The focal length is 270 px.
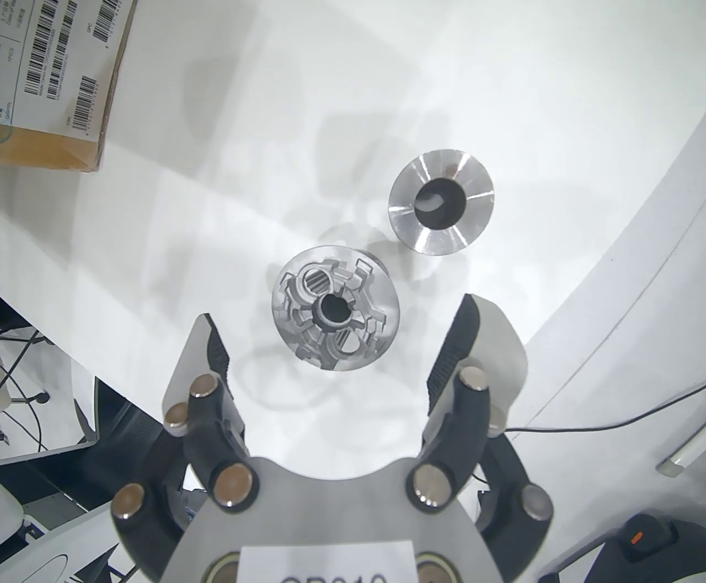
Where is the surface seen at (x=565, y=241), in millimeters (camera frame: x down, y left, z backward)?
(-28, -122, -139)

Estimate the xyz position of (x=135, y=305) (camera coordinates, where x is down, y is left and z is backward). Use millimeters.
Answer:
(10, 174, -224)

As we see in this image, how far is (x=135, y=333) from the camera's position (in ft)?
0.77

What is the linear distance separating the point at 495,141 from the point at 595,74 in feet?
0.19

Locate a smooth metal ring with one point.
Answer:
(440,200)

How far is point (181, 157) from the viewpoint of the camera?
0.18 m

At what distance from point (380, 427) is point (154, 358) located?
0.20 m

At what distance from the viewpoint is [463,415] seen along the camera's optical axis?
0.07 m

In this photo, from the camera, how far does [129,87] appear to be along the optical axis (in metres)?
0.17

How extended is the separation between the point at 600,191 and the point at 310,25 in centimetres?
17.9

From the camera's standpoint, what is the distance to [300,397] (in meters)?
0.21

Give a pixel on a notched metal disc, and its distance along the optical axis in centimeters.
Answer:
[336,309], 13.1 centimeters

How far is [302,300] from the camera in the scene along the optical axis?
5.03 inches

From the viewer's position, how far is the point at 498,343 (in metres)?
0.09

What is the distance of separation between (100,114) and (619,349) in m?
1.02

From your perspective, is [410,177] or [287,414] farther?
[287,414]

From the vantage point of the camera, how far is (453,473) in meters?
0.06

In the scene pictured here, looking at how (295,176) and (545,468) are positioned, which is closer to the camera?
(295,176)

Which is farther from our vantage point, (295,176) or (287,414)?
(287,414)
